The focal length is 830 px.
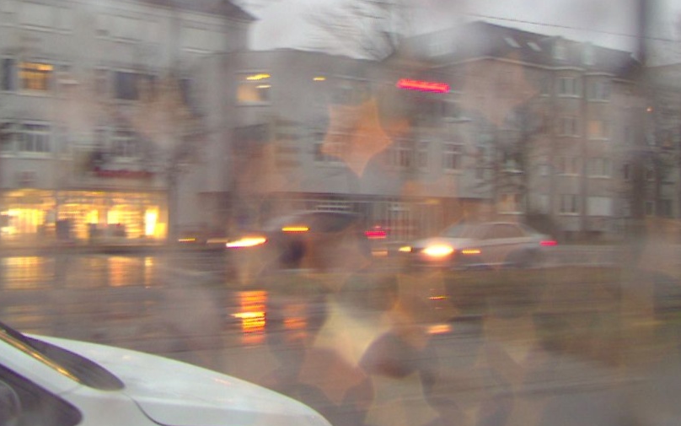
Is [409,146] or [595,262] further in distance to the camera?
[595,262]

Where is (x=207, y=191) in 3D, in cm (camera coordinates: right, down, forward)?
(-813, -129, 5018)

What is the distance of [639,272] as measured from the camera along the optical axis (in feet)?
32.8

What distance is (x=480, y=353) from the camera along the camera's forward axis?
8.98m

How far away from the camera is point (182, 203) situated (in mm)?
49626

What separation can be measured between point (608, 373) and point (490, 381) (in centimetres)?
191

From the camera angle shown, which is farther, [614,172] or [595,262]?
[595,262]

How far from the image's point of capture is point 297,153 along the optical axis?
48752mm

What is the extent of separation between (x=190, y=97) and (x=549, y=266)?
31.7 metres

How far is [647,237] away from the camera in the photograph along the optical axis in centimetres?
997

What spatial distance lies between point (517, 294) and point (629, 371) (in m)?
6.35

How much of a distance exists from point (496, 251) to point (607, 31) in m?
14.9

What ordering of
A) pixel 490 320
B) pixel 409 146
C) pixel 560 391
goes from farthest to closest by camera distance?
1. pixel 490 320
2. pixel 409 146
3. pixel 560 391

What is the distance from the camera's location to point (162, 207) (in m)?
48.7

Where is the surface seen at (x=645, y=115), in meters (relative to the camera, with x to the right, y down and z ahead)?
(3.28, -1.03, 9.96)

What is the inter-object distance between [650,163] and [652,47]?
3.98 ft

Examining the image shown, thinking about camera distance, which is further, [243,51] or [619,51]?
[243,51]

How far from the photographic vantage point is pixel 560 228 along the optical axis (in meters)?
63.9

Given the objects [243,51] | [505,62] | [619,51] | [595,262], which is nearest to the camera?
[619,51]

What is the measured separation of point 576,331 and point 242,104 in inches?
1561

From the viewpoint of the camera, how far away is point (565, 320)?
38.3 feet

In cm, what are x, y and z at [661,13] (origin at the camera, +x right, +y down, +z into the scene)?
(342, -210, 988)

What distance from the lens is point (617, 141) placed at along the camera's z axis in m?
10.1
